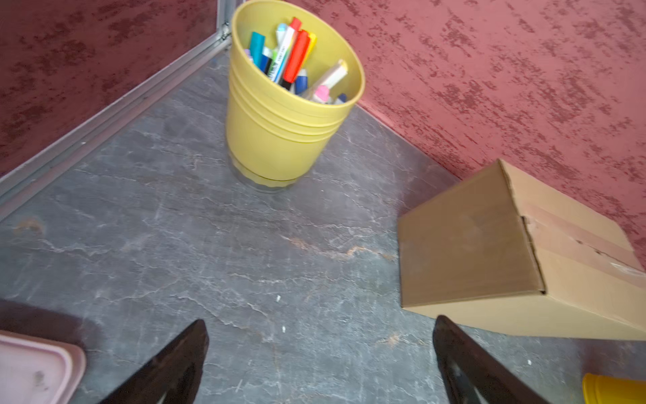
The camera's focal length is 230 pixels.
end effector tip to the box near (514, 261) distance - 20.2 centimetres
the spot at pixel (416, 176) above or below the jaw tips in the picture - above
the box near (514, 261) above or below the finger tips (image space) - above
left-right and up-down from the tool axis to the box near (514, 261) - right by 17.3 centimetres; down by 4.7 centimetres
